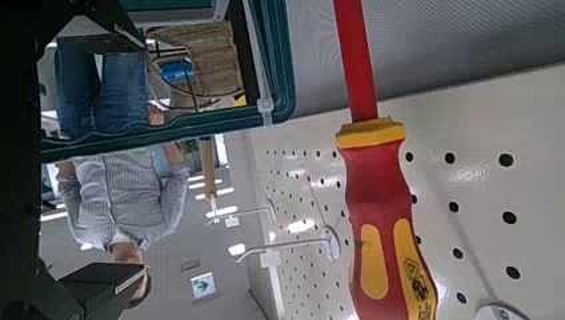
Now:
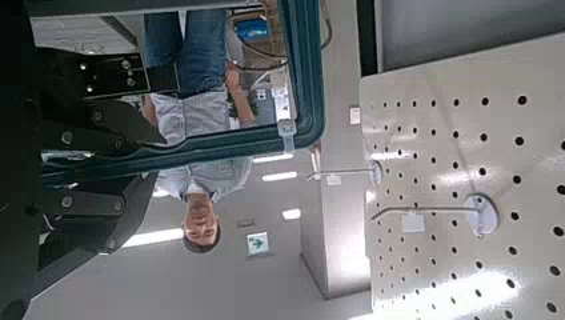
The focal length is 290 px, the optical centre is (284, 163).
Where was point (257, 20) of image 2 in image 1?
[183, 62]
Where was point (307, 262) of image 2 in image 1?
[255, 296]
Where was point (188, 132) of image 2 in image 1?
[111, 179]
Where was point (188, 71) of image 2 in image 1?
[106, 117]
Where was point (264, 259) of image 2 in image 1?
[211, 301]
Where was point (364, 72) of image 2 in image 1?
hidden
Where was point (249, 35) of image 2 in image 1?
[176, 76]
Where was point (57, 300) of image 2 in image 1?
out of view
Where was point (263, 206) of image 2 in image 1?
[206, 244]
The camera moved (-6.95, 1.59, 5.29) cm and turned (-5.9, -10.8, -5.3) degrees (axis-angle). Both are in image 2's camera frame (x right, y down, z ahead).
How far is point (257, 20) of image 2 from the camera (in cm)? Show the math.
Match in image 1: (183, 62)
Lens distortion: small
Corrected for the turn = (183, 62) rotated by (5.9, 10.8, 5.3) degrees = (249, 26)
Disparity in x = 249 - 257 = -8 px, too small to triangulate
Depth by eye: about 216.3 cm
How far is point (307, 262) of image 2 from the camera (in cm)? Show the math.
Match in image 1: (255, 296)
Lens distortion: small
Corrected for the turn = (255, 296) rotated by (5.9, 10.8, 5.3) degrees = (300, 260)
Disparity in x = 300 - 307 = -7 px, too small to triangulate
Depth by eye: about 317.8 cm
